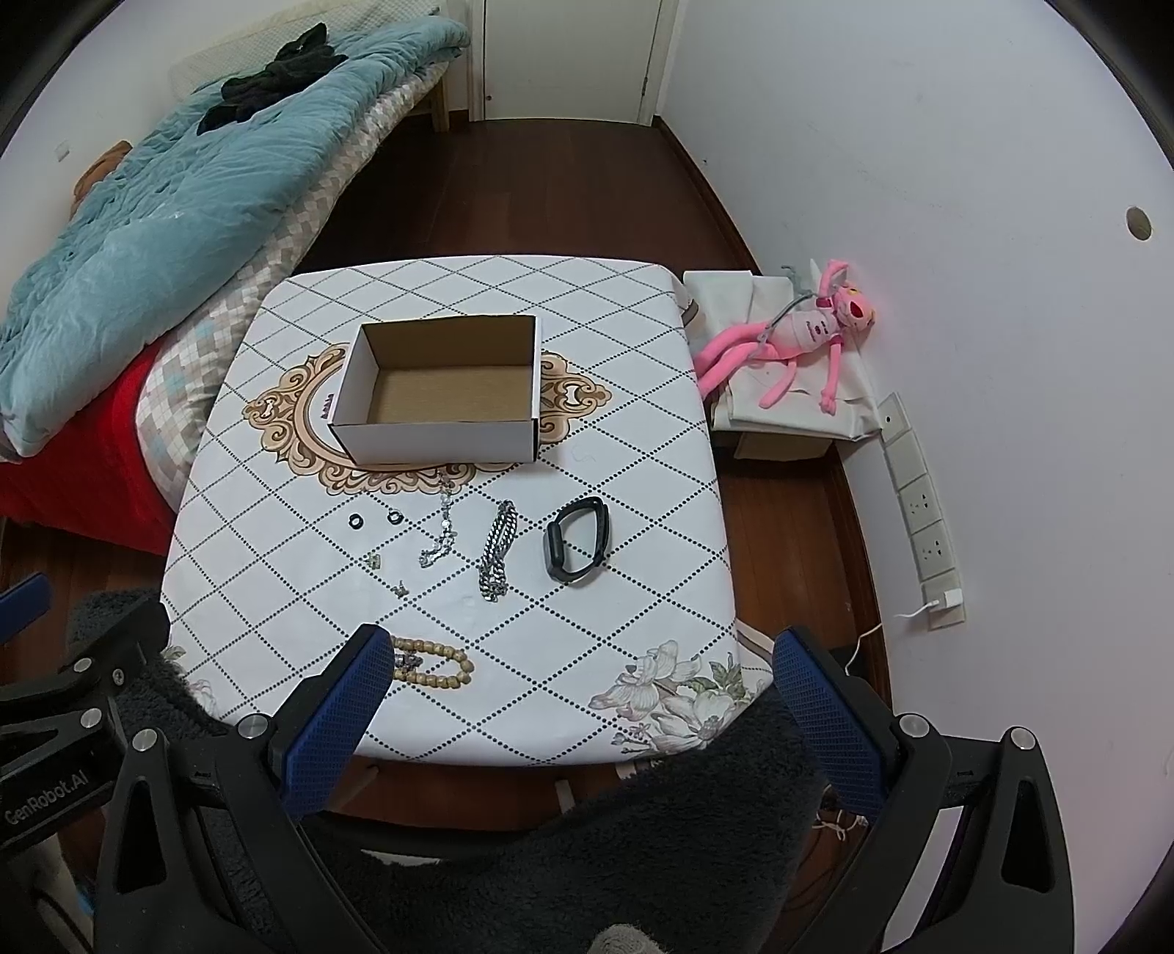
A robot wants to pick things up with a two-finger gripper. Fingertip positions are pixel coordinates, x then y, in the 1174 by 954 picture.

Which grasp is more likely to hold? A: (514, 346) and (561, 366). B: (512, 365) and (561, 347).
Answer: B

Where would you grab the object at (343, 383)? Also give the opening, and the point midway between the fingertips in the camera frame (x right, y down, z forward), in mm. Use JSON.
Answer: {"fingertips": [[513, 371], [561, 368]], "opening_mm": 45, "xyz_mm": [-42, -118, 401]}

